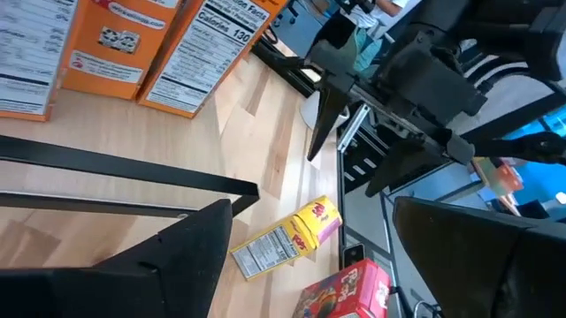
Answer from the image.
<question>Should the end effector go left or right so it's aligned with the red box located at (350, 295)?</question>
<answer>right</answer>
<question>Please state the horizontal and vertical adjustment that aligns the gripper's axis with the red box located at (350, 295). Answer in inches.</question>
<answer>right: 2.5 in, then down: 7.8 in</answer>
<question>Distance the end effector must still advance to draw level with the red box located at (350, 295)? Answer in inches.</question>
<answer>6.2 in</answer>
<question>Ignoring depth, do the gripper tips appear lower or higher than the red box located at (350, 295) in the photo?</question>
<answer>higher</answer>
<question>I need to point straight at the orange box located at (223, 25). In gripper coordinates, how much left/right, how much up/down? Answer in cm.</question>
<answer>left: 4.6 cm, then up: 7.3 cm</answer>
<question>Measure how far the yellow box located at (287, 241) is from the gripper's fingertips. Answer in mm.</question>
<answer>213 mm</answer>
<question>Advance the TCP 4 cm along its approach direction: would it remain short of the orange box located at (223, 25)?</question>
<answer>yes</answer>
